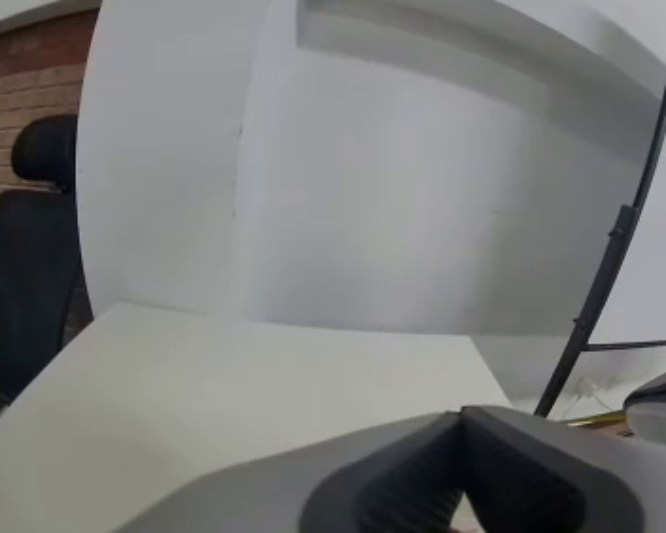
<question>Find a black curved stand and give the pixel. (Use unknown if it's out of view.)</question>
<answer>(604, 275)</answer>
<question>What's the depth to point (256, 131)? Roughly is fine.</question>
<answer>roughly 53 cm</answer>
